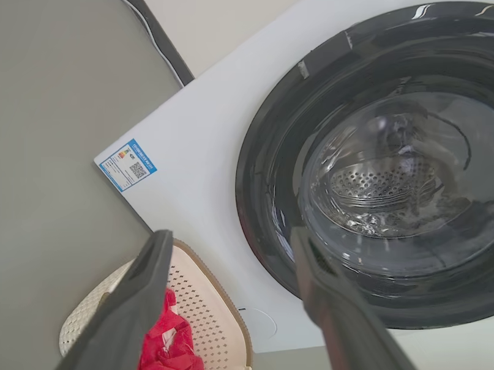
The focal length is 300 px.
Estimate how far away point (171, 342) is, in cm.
53.7
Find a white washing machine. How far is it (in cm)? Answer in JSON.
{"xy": [406, 124], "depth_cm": 40.5}
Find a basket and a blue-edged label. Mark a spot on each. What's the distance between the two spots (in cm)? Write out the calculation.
Basket: pixel (205, 306), depth ≈ 55.9 cm
Blue-edged label: pixel (127, 167), depth ≈ 52.9 cm
Difference in the image plane ≈ 28.8 cm
Depth difference = 55.9 − 52.9 = 3.0 cm
Straight-line distance = √(difference in the image plane² + depth difference²) = √(28.8² + 3.0²) = 29.0 cm
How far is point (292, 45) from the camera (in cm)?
36.6
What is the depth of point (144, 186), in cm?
54.2
